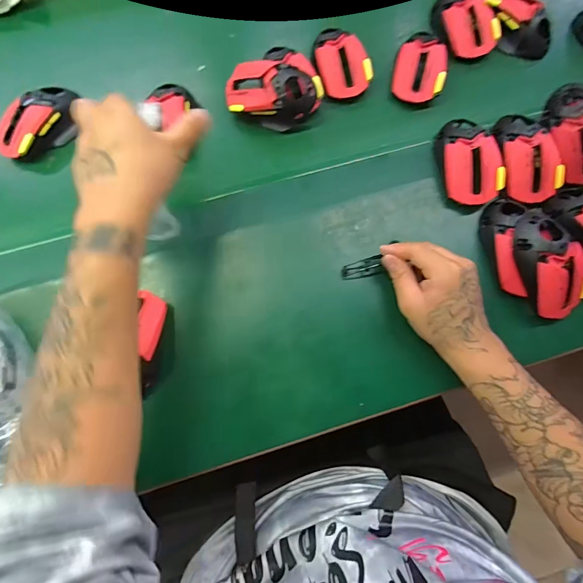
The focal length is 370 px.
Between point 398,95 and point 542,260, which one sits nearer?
point 542,260

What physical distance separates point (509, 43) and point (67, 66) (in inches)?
26.87

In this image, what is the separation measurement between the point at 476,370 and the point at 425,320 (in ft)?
0.225

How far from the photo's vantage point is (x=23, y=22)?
1.827 feet

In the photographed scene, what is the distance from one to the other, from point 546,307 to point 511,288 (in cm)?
3.9

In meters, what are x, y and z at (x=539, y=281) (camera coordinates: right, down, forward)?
(0.264, -0.010, 0.394)

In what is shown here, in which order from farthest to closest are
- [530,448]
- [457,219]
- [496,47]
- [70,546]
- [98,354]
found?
[496,47]
[457,219]
[530,448]
[98,354]
[70,546]

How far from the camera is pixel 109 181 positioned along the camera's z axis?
0.979ft

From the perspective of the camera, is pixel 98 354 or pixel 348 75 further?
pixel 348 75

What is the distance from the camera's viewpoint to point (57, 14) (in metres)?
0.574

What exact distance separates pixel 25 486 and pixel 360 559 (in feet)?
0.842

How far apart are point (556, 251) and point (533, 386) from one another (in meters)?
0.145

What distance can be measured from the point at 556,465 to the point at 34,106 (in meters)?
0.686

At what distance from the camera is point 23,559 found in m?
0.230

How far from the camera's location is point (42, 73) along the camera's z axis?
610 millimetres

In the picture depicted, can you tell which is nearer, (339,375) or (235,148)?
(339,375)

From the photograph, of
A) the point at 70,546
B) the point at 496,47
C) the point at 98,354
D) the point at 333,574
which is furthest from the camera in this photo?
the point at 496,47

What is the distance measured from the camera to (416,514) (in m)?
0.376

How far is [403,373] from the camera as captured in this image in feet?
1.332

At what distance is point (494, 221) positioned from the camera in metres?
0.425

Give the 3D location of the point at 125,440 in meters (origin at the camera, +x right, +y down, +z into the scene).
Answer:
(-0.128, 0.115, 0.292)

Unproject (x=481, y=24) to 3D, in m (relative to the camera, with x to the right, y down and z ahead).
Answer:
(0.254, -0.357, 0.493)

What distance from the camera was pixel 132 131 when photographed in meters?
0.313
